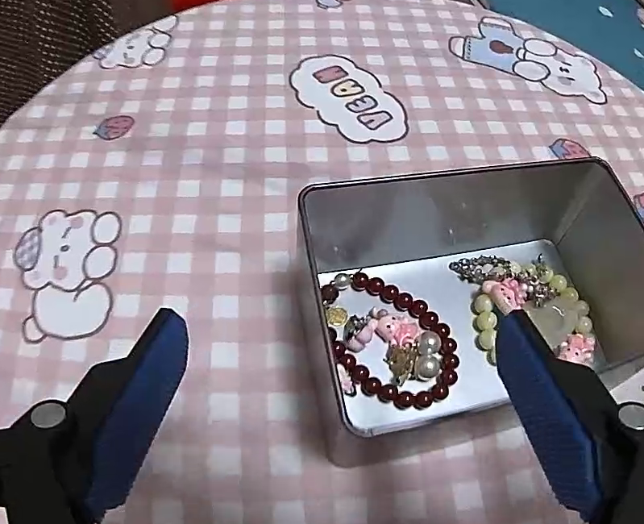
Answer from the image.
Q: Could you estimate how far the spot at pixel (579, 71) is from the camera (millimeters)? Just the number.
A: 352
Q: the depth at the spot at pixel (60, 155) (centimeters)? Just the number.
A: 27.4
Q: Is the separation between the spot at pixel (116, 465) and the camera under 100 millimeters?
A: yes
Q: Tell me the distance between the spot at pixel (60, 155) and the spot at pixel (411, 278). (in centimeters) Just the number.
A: 22.1
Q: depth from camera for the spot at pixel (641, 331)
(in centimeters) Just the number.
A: 18.6
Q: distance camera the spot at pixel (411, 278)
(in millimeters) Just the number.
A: 239
